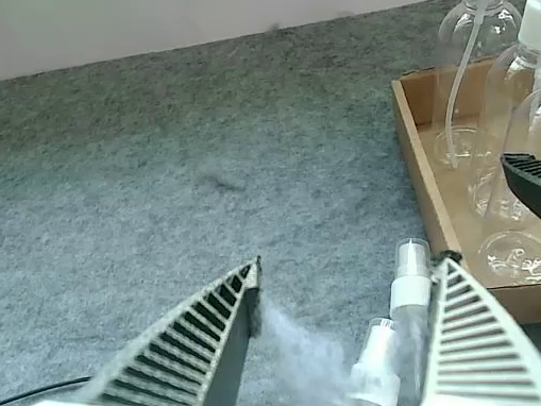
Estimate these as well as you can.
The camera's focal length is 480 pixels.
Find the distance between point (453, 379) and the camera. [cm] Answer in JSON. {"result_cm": 7.9}
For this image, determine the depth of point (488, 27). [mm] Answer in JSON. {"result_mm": 234}
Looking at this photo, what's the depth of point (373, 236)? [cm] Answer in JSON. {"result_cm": 27.6}
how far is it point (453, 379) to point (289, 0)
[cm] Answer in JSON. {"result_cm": 40.2}
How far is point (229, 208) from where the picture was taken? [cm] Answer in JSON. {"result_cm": 31.2}
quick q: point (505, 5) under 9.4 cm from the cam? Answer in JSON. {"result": false}
